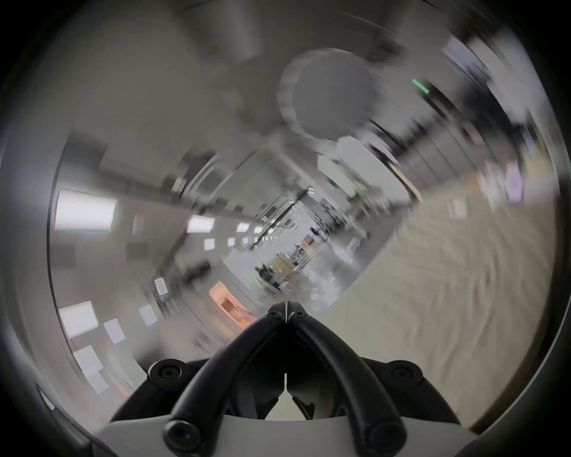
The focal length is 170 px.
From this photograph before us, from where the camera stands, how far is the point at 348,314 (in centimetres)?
84.4

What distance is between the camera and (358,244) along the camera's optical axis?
3.310 meters

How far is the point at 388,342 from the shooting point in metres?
0.436

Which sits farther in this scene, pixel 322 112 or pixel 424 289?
pixel 322 112

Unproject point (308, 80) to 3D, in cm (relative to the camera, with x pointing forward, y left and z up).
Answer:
(93.5, -17.2, 110.9)

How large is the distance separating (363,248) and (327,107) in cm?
241.8

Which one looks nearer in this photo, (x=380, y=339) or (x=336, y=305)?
(x=380, y=339)

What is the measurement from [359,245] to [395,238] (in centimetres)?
233.2

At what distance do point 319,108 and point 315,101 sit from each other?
67mm

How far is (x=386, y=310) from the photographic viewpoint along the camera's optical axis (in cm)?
59.2

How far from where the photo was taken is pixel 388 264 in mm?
851

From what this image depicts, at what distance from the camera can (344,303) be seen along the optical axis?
3.310 feet

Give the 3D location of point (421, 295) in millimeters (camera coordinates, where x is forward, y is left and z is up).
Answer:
(460, -496, -242)

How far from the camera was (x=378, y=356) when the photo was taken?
0.424 m

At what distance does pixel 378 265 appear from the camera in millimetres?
952

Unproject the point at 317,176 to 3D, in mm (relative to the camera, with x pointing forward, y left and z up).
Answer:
(5880, -1146, 1897)

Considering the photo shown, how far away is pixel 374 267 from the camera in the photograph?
3.220 ft

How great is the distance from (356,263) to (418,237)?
2.096 meters

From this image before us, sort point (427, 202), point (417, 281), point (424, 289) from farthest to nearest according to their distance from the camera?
point (427, 202) → point (417, 281) → point (424, 289)

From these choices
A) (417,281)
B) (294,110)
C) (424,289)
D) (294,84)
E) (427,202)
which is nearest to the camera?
(424,289)

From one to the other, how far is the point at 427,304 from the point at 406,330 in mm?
112

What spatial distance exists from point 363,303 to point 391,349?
0.400 meters
